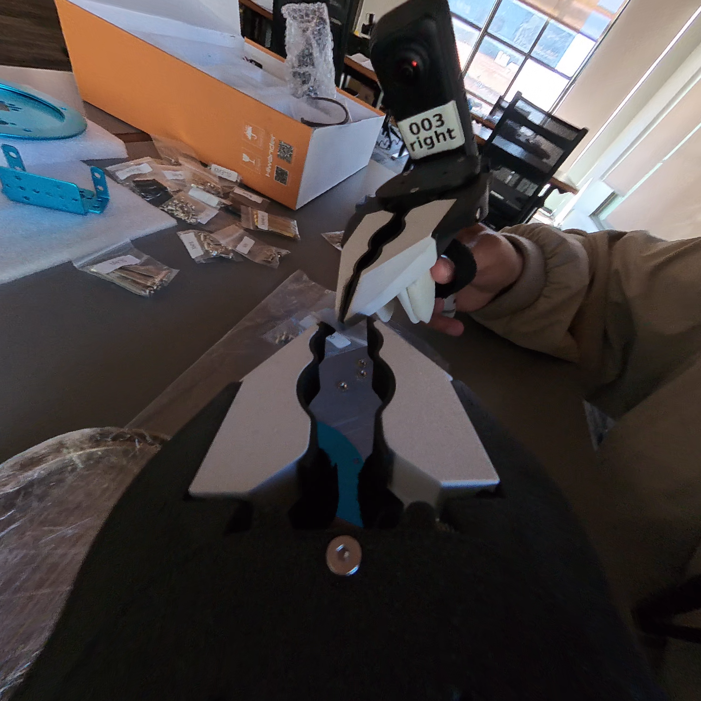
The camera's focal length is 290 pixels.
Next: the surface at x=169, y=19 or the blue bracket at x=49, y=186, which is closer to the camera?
The blue bracket at x=49, y=186 is nearer the lens.
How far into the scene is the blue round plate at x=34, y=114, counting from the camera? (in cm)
The blue round plate at x=34, y=114 sits about 26.0 cm away.
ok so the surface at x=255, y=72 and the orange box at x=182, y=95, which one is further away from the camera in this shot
The surface at x=255, y=72 sits farther back.
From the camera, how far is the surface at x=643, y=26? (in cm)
I'd say 373.2 cm.
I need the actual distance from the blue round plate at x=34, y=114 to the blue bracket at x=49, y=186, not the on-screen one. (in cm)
My estimate is 12.7 cm.
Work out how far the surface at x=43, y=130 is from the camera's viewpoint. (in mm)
The surface at x=43, y=130 sits about 244 mm away.
